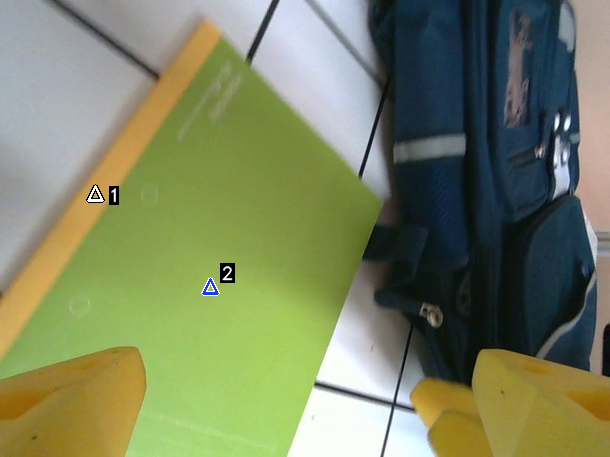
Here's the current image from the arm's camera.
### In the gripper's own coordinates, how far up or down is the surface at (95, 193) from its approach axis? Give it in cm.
2.3cm up

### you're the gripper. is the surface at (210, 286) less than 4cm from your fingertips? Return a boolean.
false

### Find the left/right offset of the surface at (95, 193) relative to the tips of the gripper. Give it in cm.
7.8cm left

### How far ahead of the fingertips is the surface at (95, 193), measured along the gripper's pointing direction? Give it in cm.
6.1cm

